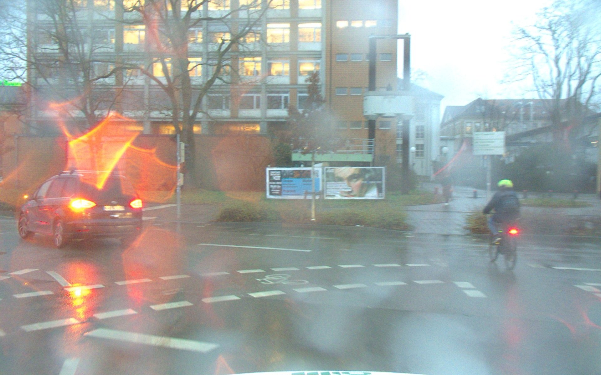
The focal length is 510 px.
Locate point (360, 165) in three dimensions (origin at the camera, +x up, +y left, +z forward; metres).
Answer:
(1.06, -3.23, 29.60)

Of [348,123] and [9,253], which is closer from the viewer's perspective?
[9,253]

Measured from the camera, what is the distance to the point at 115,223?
38.1 ft

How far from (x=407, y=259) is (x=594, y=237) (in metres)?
8.54

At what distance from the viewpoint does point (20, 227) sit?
12.2 metres

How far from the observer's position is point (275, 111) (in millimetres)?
57821

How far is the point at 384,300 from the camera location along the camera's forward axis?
22.8 feet

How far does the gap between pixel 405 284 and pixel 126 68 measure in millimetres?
29276

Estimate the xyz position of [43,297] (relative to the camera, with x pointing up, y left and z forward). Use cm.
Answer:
(-151, 366, 706)

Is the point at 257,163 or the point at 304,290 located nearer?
the point at 304,290

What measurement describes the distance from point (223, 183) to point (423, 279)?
37310mm

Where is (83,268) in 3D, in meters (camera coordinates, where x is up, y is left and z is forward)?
(-1.78, 4.95, 11.26)

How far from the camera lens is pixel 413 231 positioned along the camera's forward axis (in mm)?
17906

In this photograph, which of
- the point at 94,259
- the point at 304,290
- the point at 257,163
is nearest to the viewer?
the point at 304,290

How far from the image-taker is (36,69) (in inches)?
1308

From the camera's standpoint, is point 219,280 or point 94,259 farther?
point 94,259

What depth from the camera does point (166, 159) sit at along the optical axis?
149 ft

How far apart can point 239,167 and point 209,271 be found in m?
35.5

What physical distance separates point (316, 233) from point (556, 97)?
36.3m

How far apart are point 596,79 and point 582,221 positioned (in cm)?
3374

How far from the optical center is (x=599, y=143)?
1539 inches

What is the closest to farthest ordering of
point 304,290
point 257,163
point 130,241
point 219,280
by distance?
point 304,290 < point 219,280 < point 130,241 < point 257,163

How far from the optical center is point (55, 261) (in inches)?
406
